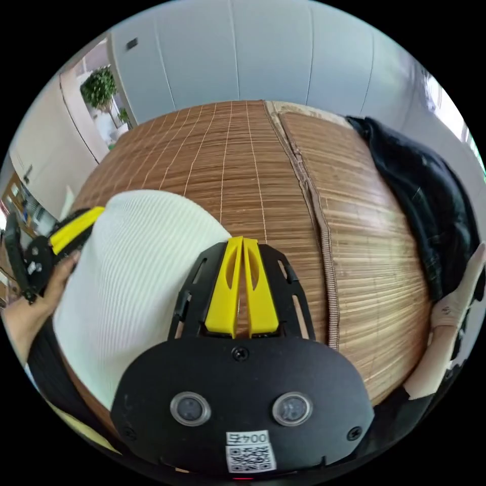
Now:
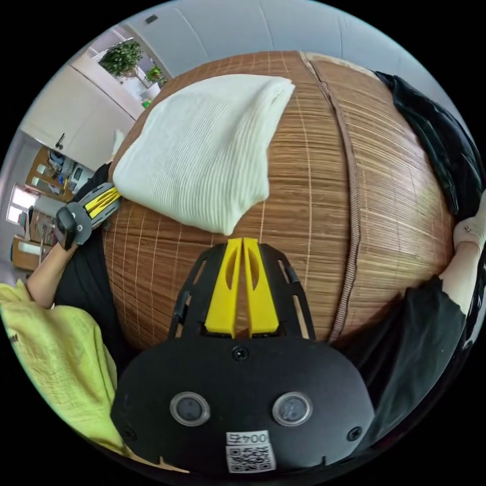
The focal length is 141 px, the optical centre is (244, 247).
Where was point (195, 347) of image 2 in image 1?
on the gripper
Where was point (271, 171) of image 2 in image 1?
hidden
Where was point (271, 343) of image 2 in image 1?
on the gripper
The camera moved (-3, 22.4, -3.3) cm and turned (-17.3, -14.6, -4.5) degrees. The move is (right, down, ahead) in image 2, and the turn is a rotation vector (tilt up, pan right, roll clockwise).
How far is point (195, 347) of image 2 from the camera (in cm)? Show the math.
In image 1: it moves with the camera, so can't triangulate
Depth by eye: about 4.5 cm
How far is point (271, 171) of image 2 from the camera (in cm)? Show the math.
In image 1: hidden, so can't triangulate
Depth by eye: about 20.5 cm
